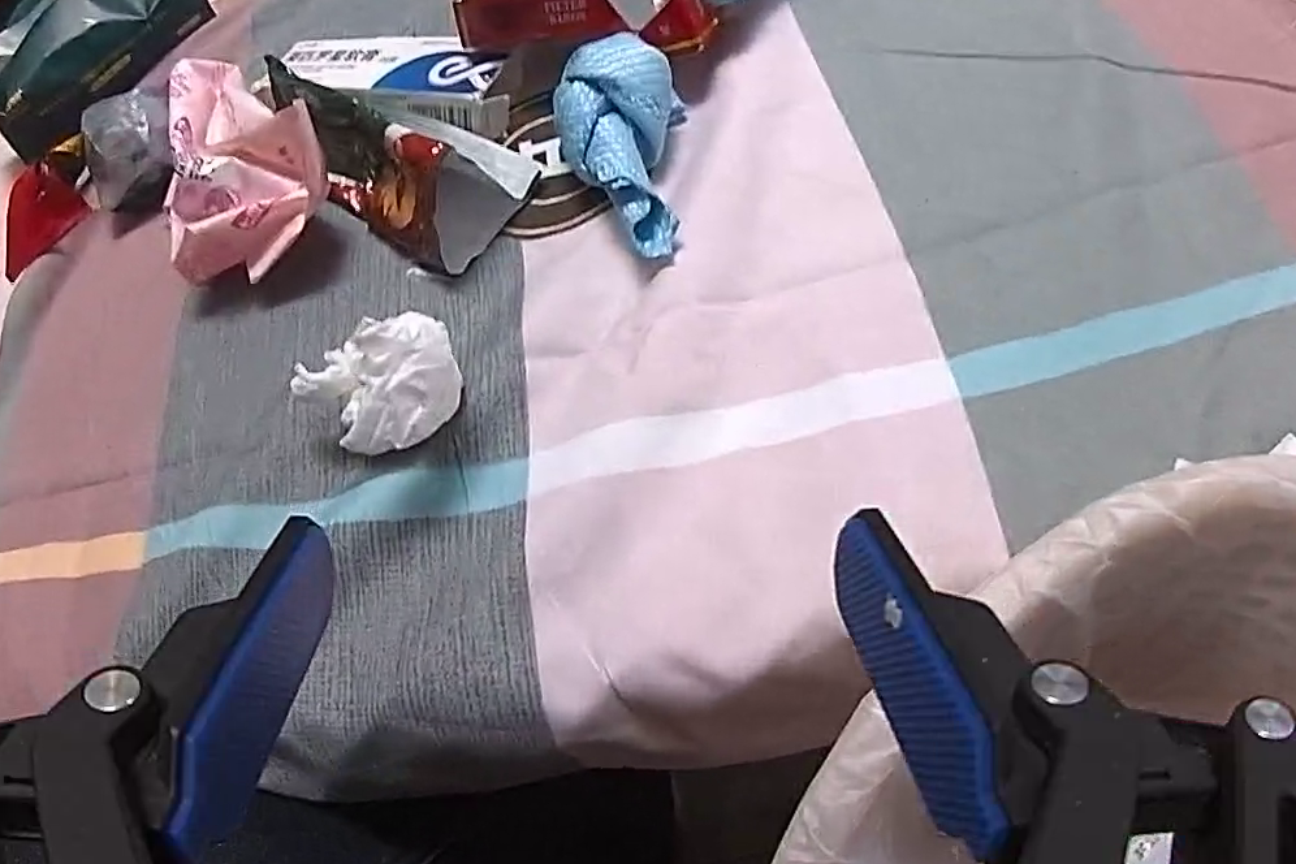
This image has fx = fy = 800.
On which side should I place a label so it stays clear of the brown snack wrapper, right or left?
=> Right
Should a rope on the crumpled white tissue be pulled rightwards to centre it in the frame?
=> Yes
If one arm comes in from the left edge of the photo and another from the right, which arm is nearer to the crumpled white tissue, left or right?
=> Left
